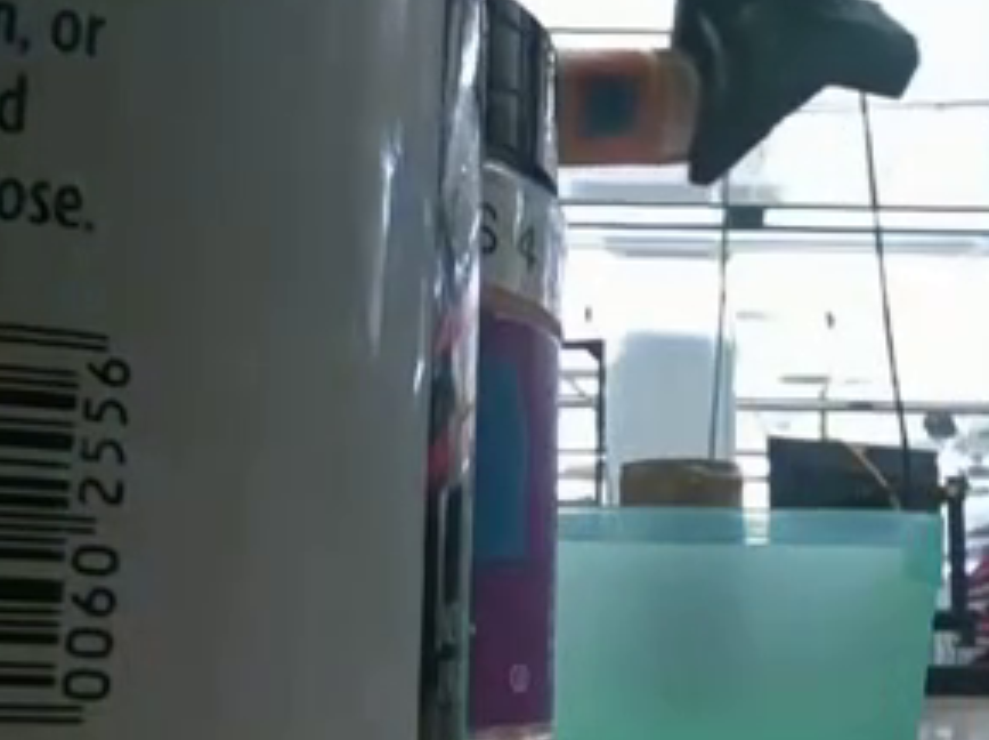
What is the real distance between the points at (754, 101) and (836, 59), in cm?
7.8
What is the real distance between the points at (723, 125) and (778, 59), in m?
0.087
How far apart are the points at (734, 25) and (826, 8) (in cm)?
3.5
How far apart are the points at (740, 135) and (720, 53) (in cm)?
5.6
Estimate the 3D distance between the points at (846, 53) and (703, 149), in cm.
10.1
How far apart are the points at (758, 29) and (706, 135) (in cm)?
8.7
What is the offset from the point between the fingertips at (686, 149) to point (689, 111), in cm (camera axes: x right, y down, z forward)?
0.2, -1.9, 0.7
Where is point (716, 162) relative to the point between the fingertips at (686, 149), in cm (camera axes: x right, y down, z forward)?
1.0, 1.2, -2.1
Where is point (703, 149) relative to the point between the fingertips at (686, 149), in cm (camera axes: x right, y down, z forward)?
0.3, 0.9, -2.8
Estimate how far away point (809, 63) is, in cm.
36.7
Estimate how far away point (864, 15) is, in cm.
36.9
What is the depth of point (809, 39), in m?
0.360
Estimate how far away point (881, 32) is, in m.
0.367
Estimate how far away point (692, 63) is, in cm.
48.3
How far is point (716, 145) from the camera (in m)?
0.460
